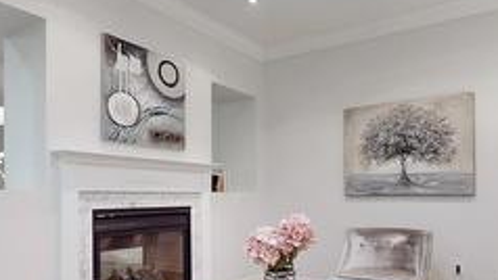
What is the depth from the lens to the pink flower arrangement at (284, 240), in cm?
189.8
